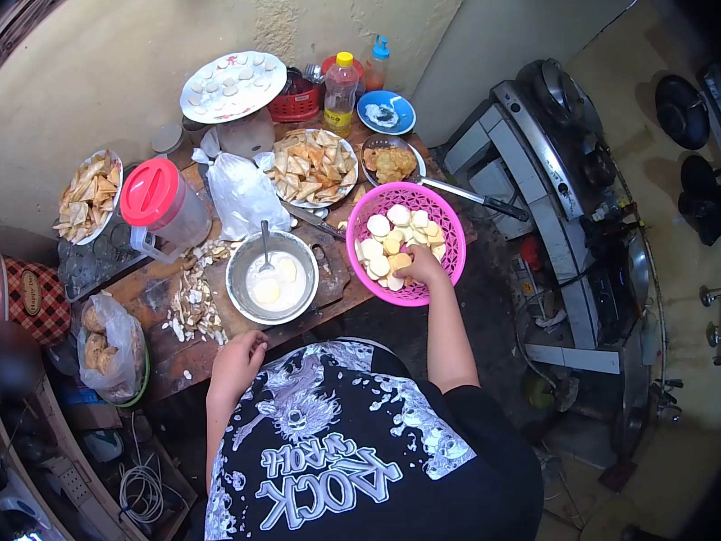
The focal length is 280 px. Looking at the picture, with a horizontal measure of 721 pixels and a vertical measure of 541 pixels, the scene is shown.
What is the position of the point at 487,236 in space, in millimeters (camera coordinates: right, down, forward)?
(781, -206, 1574)

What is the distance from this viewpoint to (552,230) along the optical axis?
107.6 centimetres

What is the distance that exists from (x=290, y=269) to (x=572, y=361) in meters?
1.66

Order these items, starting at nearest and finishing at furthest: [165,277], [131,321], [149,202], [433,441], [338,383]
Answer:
[433,441]
[338,383]
[149,202]
[131,321]
[165,277]

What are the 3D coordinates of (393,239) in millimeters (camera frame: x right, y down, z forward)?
(76, -70, 634)

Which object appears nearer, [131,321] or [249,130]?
[131,321]

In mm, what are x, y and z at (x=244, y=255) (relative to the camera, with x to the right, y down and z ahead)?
(-232, -31, 524)

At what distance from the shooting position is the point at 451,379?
39.1 centimetres

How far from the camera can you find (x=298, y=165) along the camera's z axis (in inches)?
22.17

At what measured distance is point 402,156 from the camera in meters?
0.60

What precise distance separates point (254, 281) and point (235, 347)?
0.18 meters

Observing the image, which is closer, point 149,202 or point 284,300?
point 149,202

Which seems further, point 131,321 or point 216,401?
point 131,321

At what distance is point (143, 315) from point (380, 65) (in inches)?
35.05

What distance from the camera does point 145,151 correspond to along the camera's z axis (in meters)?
0.55

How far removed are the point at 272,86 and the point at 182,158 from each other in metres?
0.32

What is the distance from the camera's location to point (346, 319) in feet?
4.51

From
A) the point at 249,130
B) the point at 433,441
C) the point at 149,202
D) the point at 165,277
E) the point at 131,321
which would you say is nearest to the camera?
the point at 433,441

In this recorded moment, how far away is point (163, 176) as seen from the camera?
1.215ft

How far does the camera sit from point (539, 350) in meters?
1.51

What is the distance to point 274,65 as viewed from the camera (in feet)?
1.38

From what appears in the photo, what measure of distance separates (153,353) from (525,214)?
37.49 inches

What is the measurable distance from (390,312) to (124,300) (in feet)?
3.88
